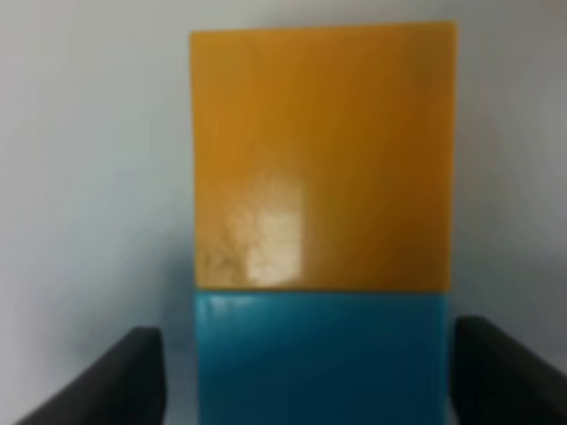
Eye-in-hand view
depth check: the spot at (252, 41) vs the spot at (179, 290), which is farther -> spot at (179, 290)
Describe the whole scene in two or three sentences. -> An orange block and a blue block sit end to end against a plain, pale grey background. A shiny highlight shows on the orange one. Blurry dark shapes, probably the gripper's fingers, appear on both sides near the bottom of the picture.
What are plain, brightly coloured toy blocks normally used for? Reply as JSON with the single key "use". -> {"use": "stacking and building"}
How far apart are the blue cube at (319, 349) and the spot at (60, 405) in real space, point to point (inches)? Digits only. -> 1.7
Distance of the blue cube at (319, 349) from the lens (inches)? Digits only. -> 3.7
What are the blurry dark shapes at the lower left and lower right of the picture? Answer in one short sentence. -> They look like the fingers of the gripper.
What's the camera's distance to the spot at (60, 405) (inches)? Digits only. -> 3.4
